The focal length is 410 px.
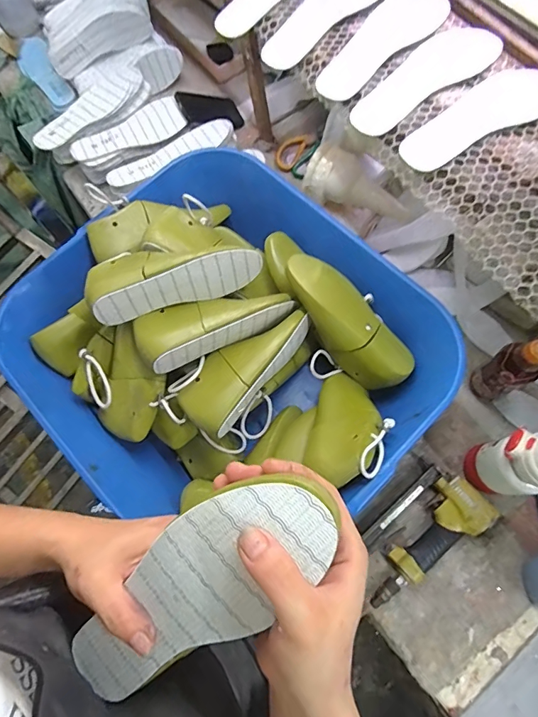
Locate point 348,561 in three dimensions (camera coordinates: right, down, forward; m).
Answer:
(0.046, 0.119, 0.242)

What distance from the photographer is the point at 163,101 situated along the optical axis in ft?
2.887

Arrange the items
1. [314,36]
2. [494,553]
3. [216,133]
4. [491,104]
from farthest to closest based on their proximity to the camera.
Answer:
[216,133]
[494,553]
[314,36]
[491,104]

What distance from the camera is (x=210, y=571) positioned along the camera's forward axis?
24.8 cm

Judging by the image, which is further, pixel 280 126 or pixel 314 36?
pixel 280 126

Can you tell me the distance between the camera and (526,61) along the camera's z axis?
0.537m

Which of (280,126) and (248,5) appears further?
(280,126)

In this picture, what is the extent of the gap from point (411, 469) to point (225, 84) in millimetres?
948

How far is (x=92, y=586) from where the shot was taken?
28.0 centimetres

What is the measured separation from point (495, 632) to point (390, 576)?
16.7 cm

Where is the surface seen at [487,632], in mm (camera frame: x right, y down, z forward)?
(321, 402, 607)

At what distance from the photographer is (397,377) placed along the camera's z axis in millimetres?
620

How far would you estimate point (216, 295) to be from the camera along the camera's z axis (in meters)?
0.617

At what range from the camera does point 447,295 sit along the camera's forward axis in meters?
0.783

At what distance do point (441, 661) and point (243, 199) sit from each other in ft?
2.594

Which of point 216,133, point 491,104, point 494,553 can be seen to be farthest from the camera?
point 216,133

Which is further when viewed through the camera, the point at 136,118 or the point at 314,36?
the point at 136,118

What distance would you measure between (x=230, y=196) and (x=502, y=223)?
445 mm

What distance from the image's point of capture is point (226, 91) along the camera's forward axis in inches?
39.02

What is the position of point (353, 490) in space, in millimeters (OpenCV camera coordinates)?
(109, 170, 534)

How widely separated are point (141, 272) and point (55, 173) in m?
0.595

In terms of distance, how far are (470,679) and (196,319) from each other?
64.4 cm

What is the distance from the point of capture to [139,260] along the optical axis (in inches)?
23.00
